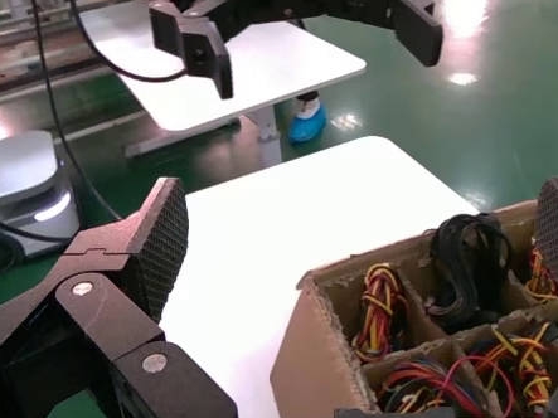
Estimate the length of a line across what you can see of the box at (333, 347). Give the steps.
Actual size: about 18.1 cm
Edge pixels: (272, 386), (432, 286)
Apparent size = sqrt((432 - 272)^2 + (386 - 286)^2) = 189 px
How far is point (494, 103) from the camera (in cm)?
256.0
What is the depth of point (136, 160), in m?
2.316
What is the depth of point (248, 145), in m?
2.378
